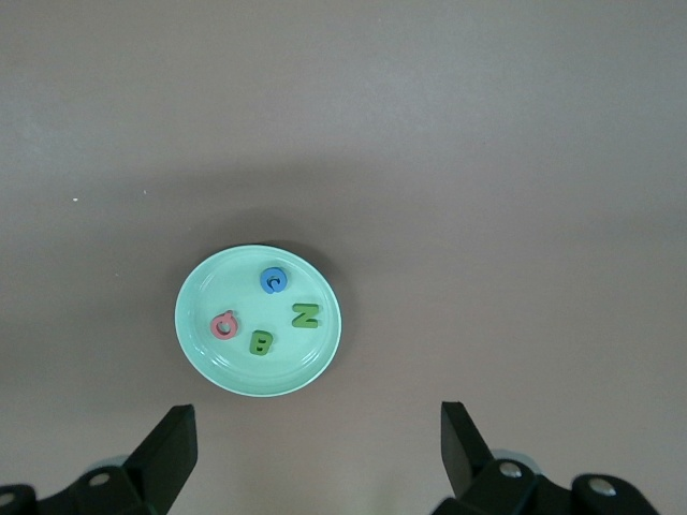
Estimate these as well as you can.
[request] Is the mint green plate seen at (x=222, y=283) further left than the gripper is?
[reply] Yep.
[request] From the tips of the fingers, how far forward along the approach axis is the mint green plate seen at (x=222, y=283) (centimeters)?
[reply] About 34.2 cm, forward only.
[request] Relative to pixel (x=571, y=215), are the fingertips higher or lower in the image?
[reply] In the image, the fingertips appear lower than pixel (x=571, y=215).
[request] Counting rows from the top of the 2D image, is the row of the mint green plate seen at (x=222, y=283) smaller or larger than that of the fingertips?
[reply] The row number is smaller for the mint green plate seen at (x=222, y=283).
